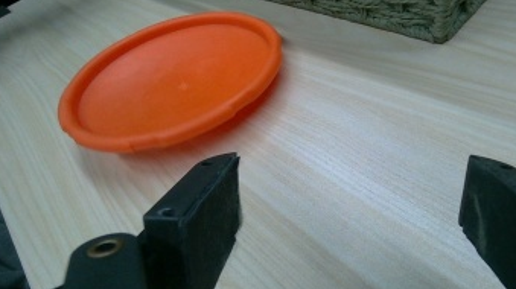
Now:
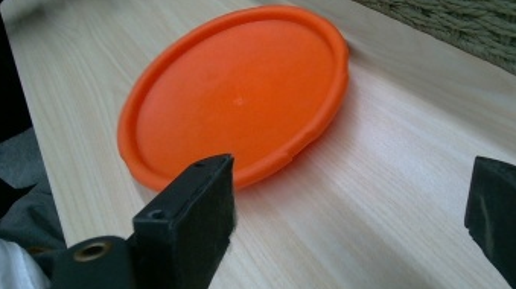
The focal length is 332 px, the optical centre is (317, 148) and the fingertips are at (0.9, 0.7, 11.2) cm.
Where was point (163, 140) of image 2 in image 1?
[108, 117]
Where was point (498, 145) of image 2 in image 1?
[402, 86]
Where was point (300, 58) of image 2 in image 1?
[237, 49]
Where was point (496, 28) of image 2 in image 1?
out of view
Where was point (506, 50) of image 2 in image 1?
[400, 16]
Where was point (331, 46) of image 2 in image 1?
[266, 39]
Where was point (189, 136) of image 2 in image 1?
[133, 112]
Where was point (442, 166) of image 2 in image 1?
[359, 108]
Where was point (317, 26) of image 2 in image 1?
[253, 26]
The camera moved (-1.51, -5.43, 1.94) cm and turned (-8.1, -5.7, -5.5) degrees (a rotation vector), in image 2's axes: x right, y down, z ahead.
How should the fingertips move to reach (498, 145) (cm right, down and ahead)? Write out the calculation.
Match in image 1: (402, 86)
Lens distortion: small
Without the rotation = (402, 86) rotated by (8.1, 5.7, 5.5) degrees = (450, 44)
Parallax in y = 44 - 145 = -101 px
Pixels from centre = 44 - 148 = -104 px
Depth = (focal length · move down - pixels from centre · move ahead) / parallax = (332 · (-5.43) - (-104) · 1.94) / (-101) = (-1802.76 - (-201.76)) / (-101) = -1601 / (-101) = 15.9 cm
Right of the camera = (x - centre x) · depth / focal length = (498 - 317) · 15.9 / 332 = 8.7 cm
Down from the camera = (y - centre y) · depth / focal length = (145 - 148) · 15.9 / 332 = -0.1 cm
From the fingertips = (right, down, depth) - fingertips = (8.7, -0.1, 15.9) - (0.9, 0.7, 11.2) = (7.8, -0.8, 4.7) cm
Would the fingertips close on that exact spot? no
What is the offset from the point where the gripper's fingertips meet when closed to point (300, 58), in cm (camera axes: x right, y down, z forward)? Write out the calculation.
Match in image 1: (237, 49)
Lens distortion: small
Without the rotation = (237, 49) rotated by (8.1, 5.7, 5.5) degrees = (280, -8)
Parallax in y = -8 - 58 = -66 px
Pixels from centre = -8 - 148 = -156 px
Depth = (focal length · move down - pixels from centre · move ahead) / parallax = (332 · (-5.43) - (-156) · 1.94) / (-66) = (-1802.76 - (-302.64)) / (-66) = -1500.12 / (-66) = 22.7 cm
Right of the camera = (x - centre x) · depth / focal length = (300 - 317) · 22.7 / 332 = -1.2 cm
Down from the camera = (y - centre y) · depth / focal length = (58 - 148) · 22.7 / 332 = -6.2 cm
From the fingertips = (right, down, depth) - fingertips = (-1.2, -6.2, 22.7) - (0.9, 0.7, 11.2) = (-2.1, -6.9, 11.5) cm
Would the fingertips close on that exact spot? no
